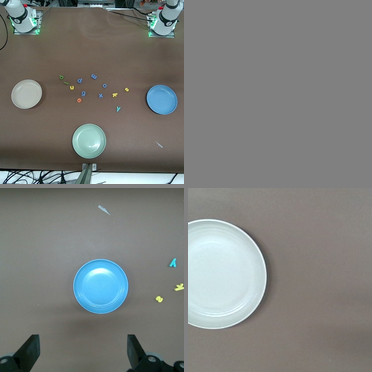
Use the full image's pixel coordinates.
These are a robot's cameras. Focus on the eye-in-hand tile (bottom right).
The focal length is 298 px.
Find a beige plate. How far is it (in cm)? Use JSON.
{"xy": [211, 274], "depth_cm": 54.4}
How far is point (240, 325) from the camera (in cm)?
56.9
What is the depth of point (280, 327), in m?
0.571
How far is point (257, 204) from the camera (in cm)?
52.6
